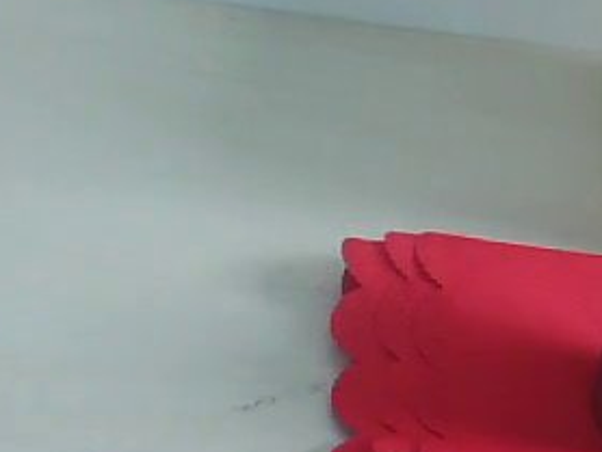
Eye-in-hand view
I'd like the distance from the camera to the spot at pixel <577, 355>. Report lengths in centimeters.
Around 39.6 cm.

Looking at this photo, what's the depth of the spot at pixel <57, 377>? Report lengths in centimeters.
Maybe 37.4 cm.

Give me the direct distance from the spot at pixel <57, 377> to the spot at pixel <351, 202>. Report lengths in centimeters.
17.1 cm

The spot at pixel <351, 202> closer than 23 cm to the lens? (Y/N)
N

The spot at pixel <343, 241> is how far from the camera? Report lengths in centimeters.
Around 46.2 cm.

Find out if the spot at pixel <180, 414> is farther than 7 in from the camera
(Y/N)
Y

